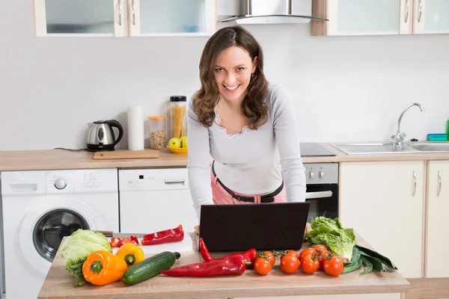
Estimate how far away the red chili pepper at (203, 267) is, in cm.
183.4
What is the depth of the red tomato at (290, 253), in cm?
186.9
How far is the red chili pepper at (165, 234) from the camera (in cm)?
213.5
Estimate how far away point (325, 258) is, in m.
1.866
